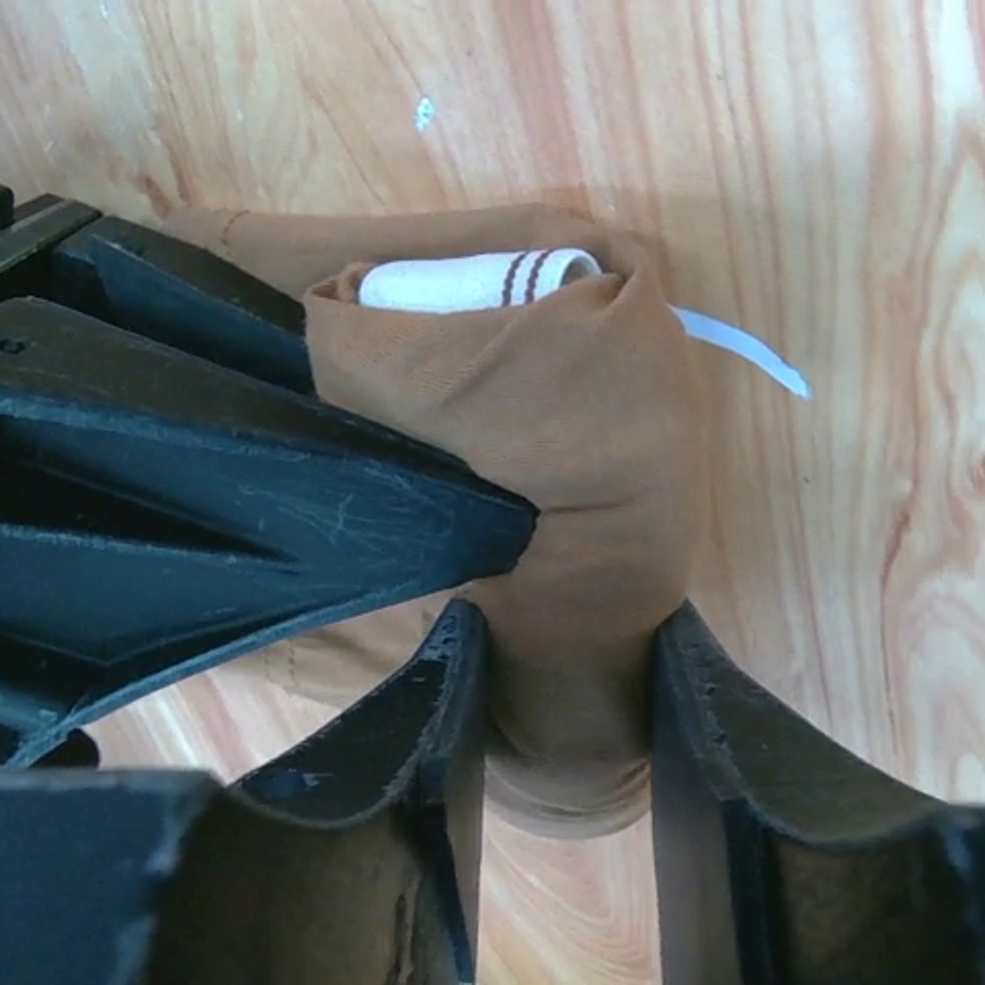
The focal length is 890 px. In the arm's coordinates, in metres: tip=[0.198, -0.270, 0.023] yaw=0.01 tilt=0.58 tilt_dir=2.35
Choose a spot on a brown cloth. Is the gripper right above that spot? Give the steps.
Brown cloth: at (548, 388)
Going straight down, the gripper lands at: (609, 566)
Error right in the picture: about 0.001 m
Error up in the picture: about 0.043 m
Picture right, in the arm's axes = (cos(yaw), sin(yaw)) = (cos(0.01), sin(0.01)) = (1.000, 0.010)
Picture up, in the arm's axes = (-sin(yaw), cos(yaw)) = (-0.010, 1.000)
Move = error right * picture right + error up * picture up = 0.001 * (1.000, 0.010) + 0.043 * (-0.010, 1.000) = (0.001, 0.043) m
Target = tip + move = (0.198, -0.270) + (0.001, 0.043) = (0.199, -0.227) m
Length of the move = sqrt(0.001^2 + 0.043^2) = 0.043 m
Lined up (within 0.02 m)? 0.043 >= 0.02, so no
